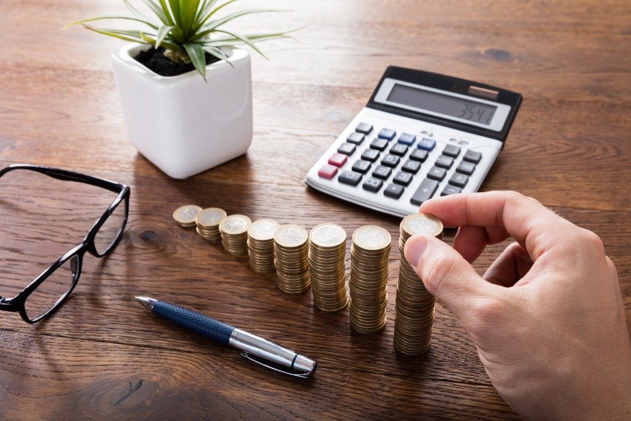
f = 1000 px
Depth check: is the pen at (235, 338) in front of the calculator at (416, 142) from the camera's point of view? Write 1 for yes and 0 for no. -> 1
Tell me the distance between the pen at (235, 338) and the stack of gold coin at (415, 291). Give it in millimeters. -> The pen at (235, 338) and the stack of gold coin at (415, 291) are 121 millimeters apart.
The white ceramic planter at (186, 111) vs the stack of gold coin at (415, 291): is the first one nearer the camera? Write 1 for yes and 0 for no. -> 0
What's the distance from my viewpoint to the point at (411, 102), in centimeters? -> In this image, the depth of the point at (411, 102) is roughly 85.5 centimeters.
